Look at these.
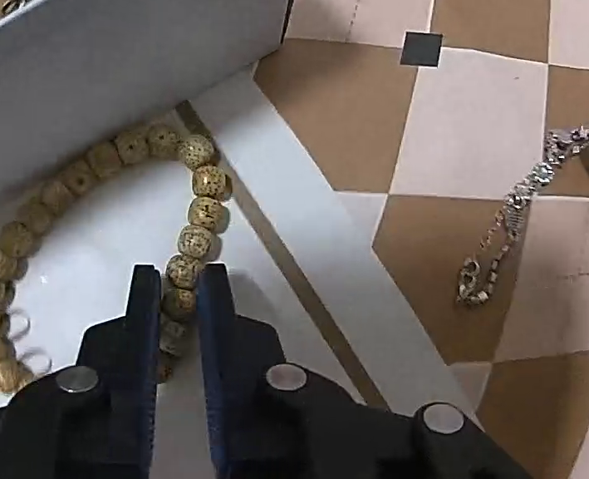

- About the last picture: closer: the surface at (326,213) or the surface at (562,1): The surface at (326,213).
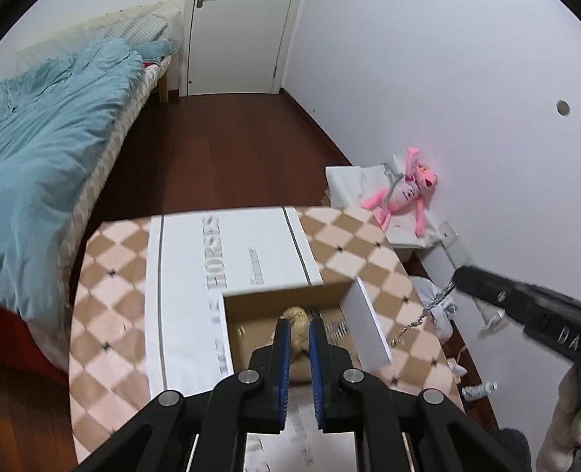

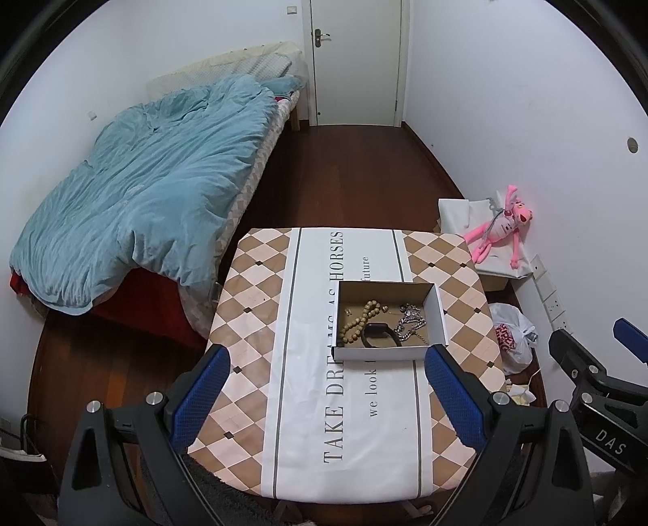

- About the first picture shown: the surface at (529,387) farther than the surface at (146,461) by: 0.070 m.
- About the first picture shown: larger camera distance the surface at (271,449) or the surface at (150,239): The surface at (150,239).
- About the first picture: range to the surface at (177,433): 0.129 m.
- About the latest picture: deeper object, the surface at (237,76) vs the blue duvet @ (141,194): The surface at (237,76).
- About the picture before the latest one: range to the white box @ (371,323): 0.294 m.
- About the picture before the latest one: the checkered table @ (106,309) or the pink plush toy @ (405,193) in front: The checkered table.
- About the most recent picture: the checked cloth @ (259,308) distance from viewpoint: 0.472 m.
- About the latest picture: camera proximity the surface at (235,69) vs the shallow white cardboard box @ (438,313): The shallow white cardboard box @ (438,313).
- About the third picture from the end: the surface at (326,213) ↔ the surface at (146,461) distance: 0.087 m.
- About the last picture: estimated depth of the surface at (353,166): 1.662 m.
